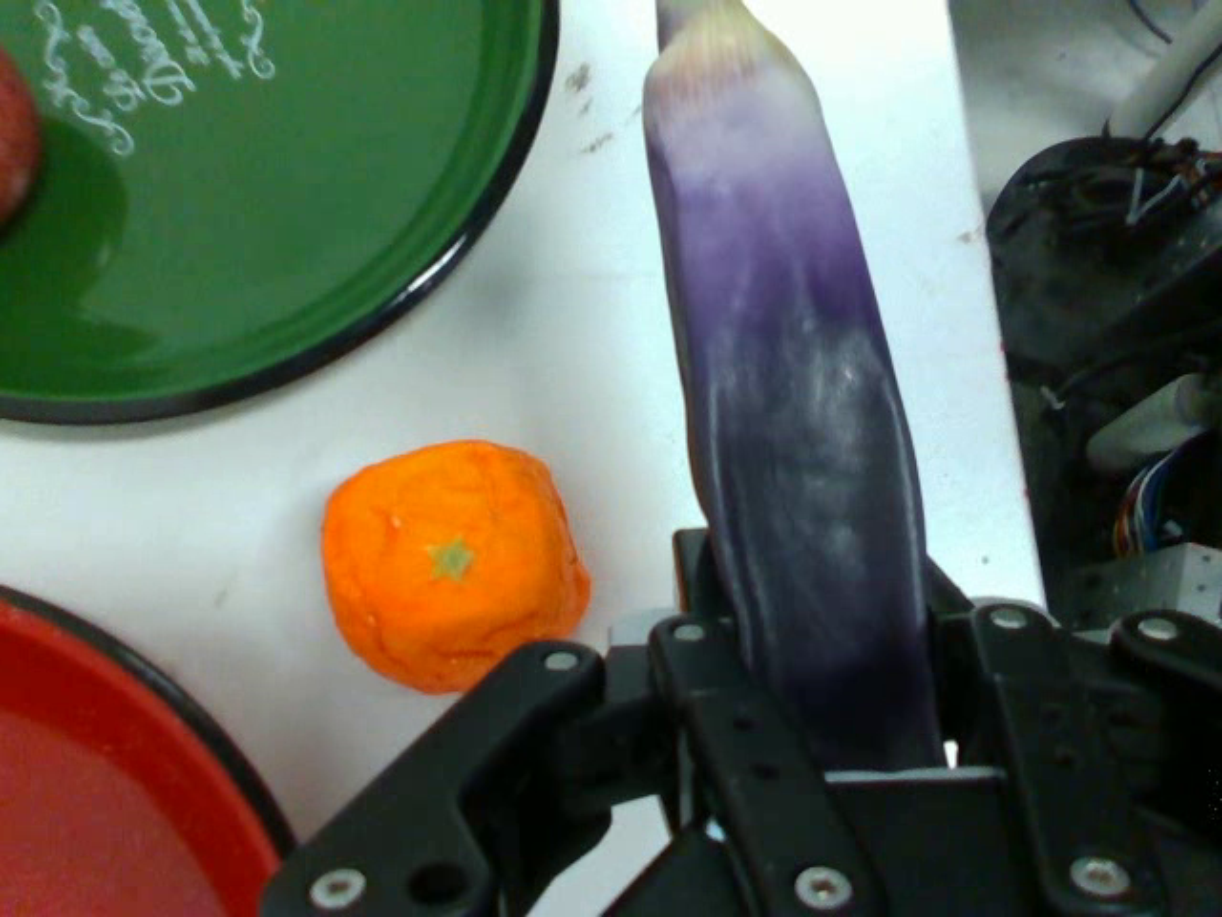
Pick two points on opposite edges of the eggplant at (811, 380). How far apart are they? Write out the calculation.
Actual size ≈ 2.9 cm
Endpoints: (687, 398), (893, 369)
Size in the image = √((893 − 687)² + (398 − 369)²) = 208 px
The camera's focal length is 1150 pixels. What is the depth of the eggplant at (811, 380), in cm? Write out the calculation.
Distance from the camera = focal length × actual size ÷ size in the image = 1150 × 2.9 ÷ 208 = 16.0 cm
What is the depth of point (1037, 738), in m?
0.11
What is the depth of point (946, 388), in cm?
30.4
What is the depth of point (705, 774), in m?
0.11
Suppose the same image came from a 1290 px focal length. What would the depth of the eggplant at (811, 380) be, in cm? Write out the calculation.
Distance from the camera = focal length × actual size ÷ size in the image = 1290 × 2.9 ÷ 208 = 18.0 cm
